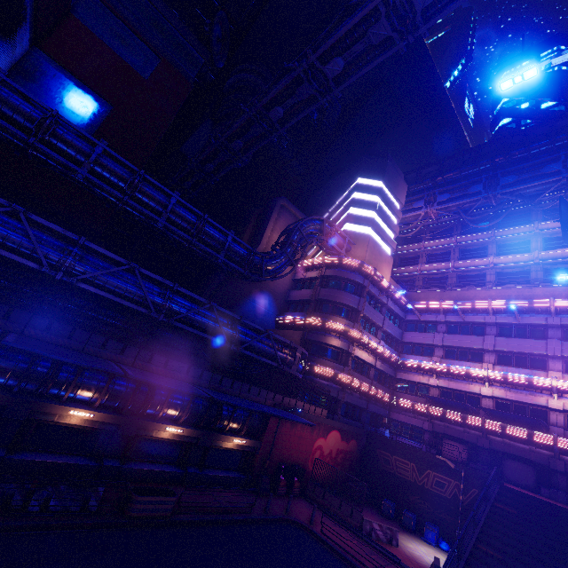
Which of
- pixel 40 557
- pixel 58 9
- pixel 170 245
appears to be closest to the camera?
pixel 40 557

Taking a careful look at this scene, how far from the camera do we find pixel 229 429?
67.2ft

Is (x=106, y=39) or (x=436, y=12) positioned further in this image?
(x=106, y=39)

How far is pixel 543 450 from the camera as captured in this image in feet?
79.0

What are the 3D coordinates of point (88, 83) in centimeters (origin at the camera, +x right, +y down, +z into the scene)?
(-1774, -1815, 2575)

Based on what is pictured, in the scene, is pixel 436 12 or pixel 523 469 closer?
pixel 436 12

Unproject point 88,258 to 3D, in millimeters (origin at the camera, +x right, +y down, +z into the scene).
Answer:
(-10094, -1305, 14648)

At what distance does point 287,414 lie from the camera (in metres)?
19.2

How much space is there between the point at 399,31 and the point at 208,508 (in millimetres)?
26497

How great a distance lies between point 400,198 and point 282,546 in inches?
1596

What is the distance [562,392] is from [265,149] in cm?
6203

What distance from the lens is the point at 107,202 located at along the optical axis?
62.2 feet

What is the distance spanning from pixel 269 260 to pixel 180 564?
2004 centimetres

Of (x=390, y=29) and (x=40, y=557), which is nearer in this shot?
(x=40, y=557)

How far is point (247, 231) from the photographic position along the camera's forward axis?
38.2 m

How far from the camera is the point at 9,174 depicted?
21.9 meters

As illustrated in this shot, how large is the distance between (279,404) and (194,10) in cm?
6044

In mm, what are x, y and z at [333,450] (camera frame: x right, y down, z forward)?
(4593, 15518, 26484)

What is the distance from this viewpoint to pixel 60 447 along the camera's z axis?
565 inches

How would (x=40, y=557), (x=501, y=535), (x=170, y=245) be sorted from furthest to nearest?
1. (x=170, y=245)
2. (x=501, y=535)
3. (x=40, y=557)

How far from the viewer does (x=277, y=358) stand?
21.1m

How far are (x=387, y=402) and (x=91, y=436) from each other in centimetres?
2956

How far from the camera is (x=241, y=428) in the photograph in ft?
68.1
